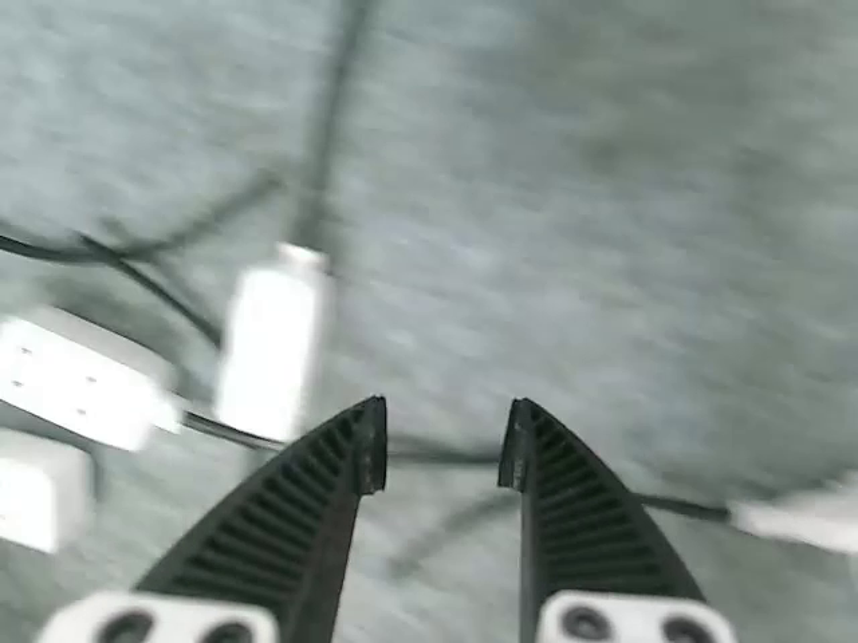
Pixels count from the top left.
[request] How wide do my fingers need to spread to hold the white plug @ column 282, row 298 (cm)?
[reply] 2.8cm
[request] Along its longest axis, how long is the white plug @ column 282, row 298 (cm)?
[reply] 6.3cm
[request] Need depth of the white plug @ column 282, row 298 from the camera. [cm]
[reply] 17.8cm
